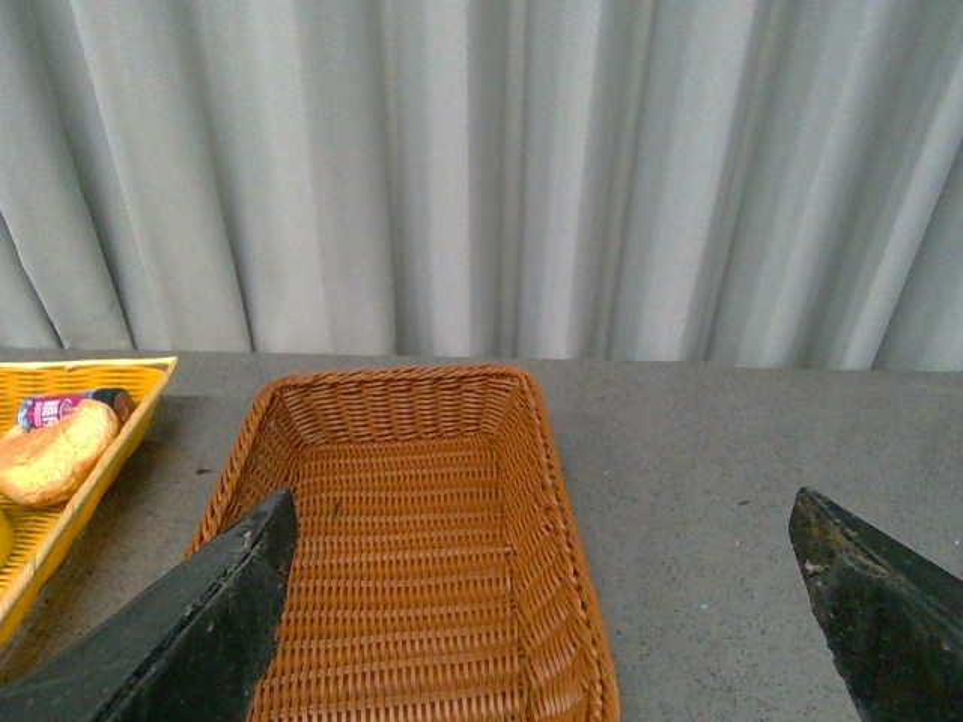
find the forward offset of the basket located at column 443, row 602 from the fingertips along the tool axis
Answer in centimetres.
I'd say 18.8 centimetres.
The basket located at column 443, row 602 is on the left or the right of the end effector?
My answer: left.
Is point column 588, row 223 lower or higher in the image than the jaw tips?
Point column 588, row 223 is higher in the image.
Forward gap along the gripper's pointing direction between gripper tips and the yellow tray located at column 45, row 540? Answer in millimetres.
201 millimetres ahead.
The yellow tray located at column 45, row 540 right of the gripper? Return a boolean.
False
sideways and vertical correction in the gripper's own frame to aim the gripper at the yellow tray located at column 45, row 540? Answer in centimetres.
You'd move 29.3 centimetres left and 22.1 centimetres down.
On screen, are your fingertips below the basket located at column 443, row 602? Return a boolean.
False.
